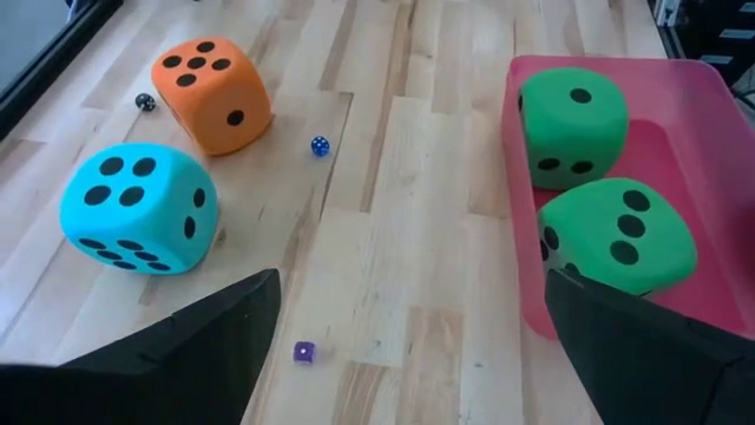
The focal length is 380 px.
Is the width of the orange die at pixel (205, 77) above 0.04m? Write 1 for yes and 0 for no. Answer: 1
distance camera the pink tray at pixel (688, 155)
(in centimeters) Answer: 36.3cm
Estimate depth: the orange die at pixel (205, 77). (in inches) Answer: 12.9in
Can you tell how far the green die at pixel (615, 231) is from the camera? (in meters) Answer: 0.242m
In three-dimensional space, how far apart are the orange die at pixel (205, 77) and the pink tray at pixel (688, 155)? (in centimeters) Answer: 45.2cm
